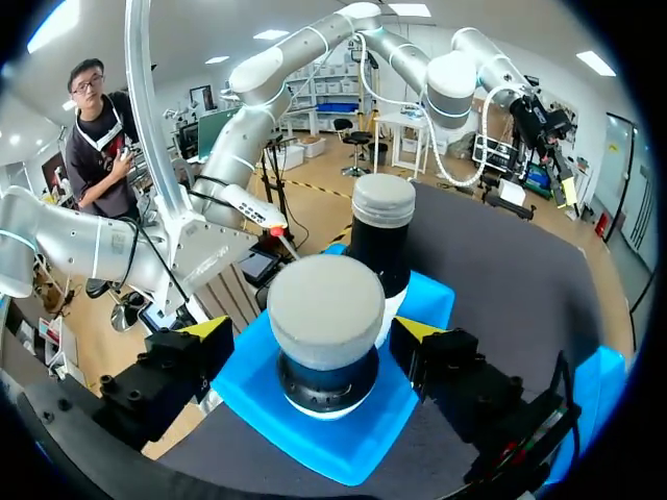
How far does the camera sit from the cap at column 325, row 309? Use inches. 2.8 inches
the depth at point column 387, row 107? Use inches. 137.3 inches
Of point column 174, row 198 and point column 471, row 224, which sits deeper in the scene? point column 471, row 224
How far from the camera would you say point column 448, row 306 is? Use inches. 8.1 inches
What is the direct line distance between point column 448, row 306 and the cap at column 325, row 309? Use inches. 7.8 inches
